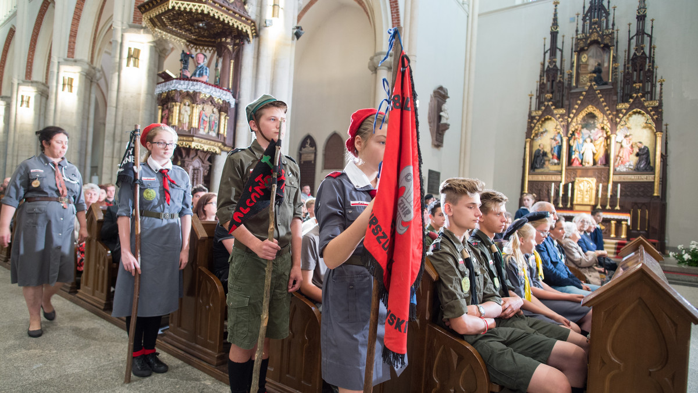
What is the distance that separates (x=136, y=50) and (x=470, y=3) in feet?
33.4

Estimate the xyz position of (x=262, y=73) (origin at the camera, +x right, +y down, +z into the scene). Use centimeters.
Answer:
(-148, -211, 674)

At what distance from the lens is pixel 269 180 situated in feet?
5.60

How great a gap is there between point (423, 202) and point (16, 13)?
60.1 ft

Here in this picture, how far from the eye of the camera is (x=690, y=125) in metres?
10.4

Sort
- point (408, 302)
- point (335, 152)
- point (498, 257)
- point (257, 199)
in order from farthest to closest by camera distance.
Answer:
point (335, 152) > point (498, 257) > point (257, 199) > point (408, 302)

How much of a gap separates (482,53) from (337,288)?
13.9m

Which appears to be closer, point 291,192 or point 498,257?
point 291,192

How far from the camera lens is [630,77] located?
429 inches

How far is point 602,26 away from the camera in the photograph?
1160 cm

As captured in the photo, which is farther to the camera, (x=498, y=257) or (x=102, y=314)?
(x=102, y=314)

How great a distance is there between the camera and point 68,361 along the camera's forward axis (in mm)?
2613

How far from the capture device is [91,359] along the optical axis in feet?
8.75

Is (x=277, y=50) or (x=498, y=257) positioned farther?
(x=277, y=50)

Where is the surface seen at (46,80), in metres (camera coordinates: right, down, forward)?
(-9.93, -3.81, 12.89)

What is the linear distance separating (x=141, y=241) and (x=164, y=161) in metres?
0.53

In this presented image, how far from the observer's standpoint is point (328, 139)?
1238cm

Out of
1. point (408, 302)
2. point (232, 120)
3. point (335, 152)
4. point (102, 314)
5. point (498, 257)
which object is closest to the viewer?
point (408, 302)

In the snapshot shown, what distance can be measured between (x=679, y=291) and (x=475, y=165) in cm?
729

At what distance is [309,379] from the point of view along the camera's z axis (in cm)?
218

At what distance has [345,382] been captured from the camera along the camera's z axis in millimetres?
1338

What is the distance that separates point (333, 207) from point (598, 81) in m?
12.7

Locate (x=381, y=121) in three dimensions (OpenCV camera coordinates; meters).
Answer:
(0.11, -0.25, 1.31)
